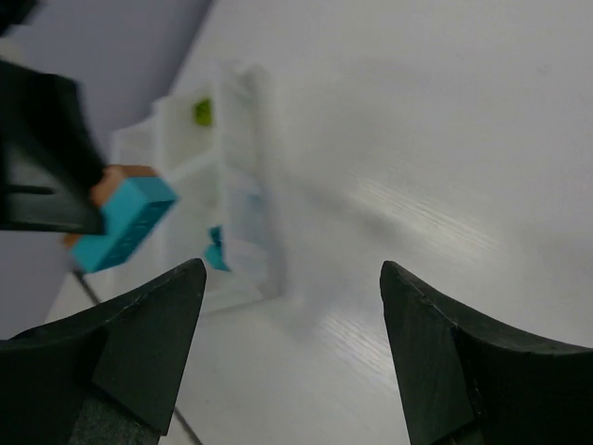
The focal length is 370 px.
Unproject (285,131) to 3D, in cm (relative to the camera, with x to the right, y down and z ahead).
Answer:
(-1.5, -12.3, 49.9)

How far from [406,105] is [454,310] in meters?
0.356

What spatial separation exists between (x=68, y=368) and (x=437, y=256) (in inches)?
13.24

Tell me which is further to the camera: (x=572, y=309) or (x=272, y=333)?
(x=272, y=333)

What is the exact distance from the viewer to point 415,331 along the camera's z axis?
0.329 ft

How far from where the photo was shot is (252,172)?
0.514m

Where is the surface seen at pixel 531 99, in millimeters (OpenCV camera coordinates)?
(217, -114, 333)

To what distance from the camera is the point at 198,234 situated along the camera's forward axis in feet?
1.733

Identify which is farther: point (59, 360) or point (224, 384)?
point (224, 384)

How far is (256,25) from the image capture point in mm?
582

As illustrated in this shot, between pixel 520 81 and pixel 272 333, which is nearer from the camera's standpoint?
pixel 520 81

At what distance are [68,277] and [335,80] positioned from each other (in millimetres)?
649

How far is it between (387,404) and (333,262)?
153mm

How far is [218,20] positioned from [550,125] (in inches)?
21.90

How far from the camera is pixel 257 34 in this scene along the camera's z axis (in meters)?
0.575

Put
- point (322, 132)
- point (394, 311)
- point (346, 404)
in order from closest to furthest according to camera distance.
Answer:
1. point (394, 311)
2. point (346, 404)
3. point (322, 132)

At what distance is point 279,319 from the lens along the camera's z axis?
44.2 cm

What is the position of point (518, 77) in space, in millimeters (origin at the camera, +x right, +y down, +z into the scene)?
(211, -138, 343)

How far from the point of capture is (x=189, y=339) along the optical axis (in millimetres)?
134

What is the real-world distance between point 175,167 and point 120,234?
30.1 cm

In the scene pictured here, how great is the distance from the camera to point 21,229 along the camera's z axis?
0.708ft

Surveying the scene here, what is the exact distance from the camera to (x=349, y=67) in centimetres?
46.0

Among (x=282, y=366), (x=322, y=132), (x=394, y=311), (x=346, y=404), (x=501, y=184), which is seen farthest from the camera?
(x=322, y=132)
